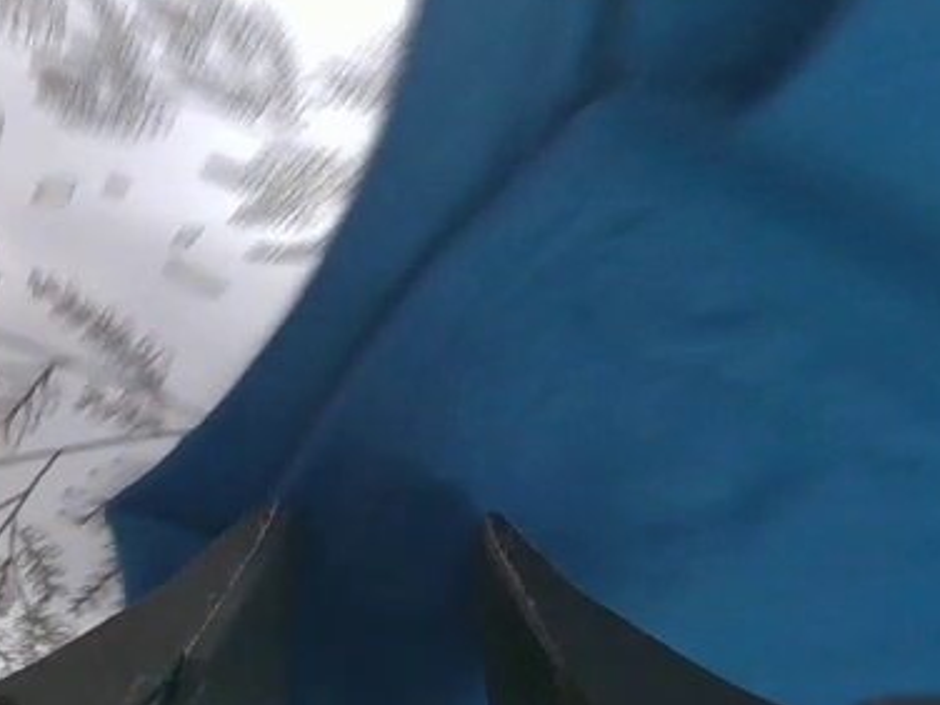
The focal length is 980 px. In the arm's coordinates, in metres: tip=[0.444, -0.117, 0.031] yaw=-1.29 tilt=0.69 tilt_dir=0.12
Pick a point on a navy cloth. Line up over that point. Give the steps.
Navy cloth: at (763, 266)
Going straight down, the gripper lands at: (372, 522)
Offset right in the picture ≈ 0.058 m
Offset up in the picture ≈ 0.040 m
Picture right, in the arm's axes = (cos(yaw), sin(yaw)) = (cos(-1.29), sin(-1.29)) = (0.277, -0.961)
Picture up, in the arm's axes = (-sin(yaw), cos(yaw)) = (0.961, 0.277)
Move = offset right × picture right + offset up × picture up = 0.058 × (0.277, -0.961) + 0.040 × (0.961, 0.277) = (0.055, -0.045) m
Target = tip + move = (0.444, -0.117) + (0.055, -0.045) = (0.499, -0.162) m
Length of the move = √(0.055² + (-0.045)²) = 0.071 m
Lined up before the move (within 0.02 m)? 0.071 ≥ 0.02, so no
